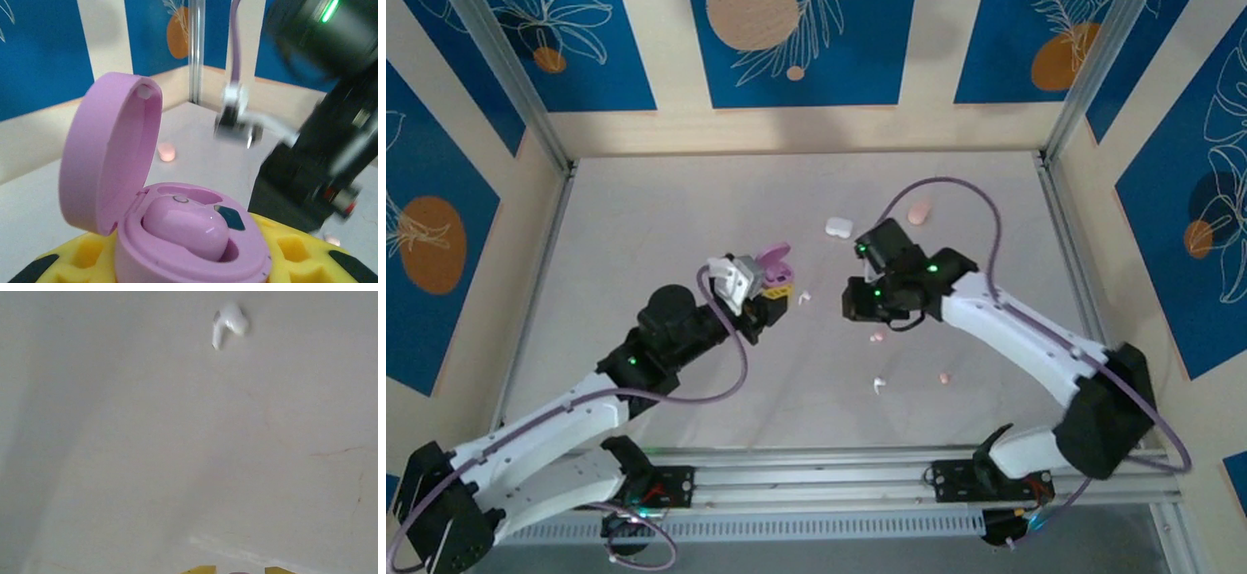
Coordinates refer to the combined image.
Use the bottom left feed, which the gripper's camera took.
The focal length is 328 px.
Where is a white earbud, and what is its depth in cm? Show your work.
Location: (228, 323)
Edges: (212, 332), (244, 314)
Span in pixels = √((244 − 212)² + (332 − 314)²) = 37 px
Actual span ≈ 2.6 cm
Depth = focal length × actual span ÷ span in pixels = 328 × 2.6 ÷ 37 = 23.0 cm
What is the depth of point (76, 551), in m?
0.326
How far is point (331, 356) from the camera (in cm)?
21.6
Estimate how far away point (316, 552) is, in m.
0.233
